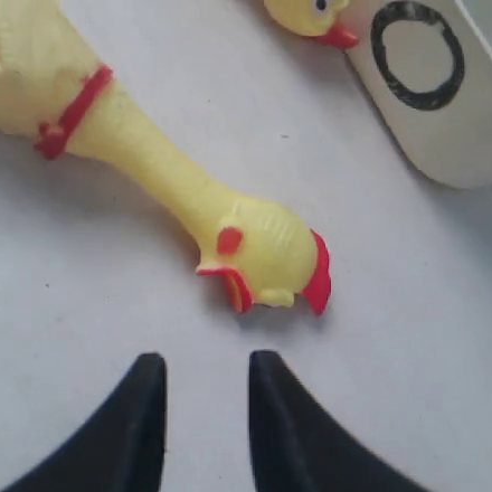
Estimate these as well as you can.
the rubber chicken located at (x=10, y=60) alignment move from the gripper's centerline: left by 7.5 centimeters, up by 6.4 centimeters
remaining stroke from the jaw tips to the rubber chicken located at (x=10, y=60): 12.7 centimeters
